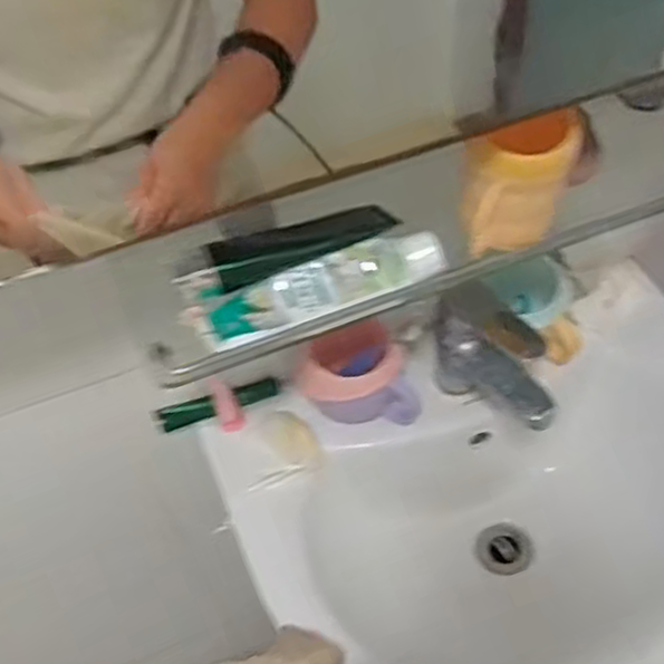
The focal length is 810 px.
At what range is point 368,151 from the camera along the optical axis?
92.76 inches

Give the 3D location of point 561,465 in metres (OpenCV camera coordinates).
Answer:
(0.237, 0.138, 0.804)

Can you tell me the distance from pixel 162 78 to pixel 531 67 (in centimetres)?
129.4

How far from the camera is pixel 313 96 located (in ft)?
7.428

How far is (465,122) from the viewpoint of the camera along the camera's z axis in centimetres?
217.6

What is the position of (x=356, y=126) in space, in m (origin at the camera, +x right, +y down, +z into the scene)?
(0.076, -0.537, 2.306)

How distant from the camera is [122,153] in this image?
0.886m

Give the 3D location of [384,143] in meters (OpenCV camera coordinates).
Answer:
(0.153, -0.500, 2.325)

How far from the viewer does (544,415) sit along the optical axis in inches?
26.79

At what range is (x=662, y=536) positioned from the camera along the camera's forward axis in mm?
730

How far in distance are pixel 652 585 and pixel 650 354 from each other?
22.5 cm

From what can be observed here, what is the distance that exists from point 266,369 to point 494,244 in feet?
0.942

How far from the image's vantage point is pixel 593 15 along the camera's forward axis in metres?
1.733

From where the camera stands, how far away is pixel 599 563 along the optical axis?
765 mm

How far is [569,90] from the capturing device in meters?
1.861
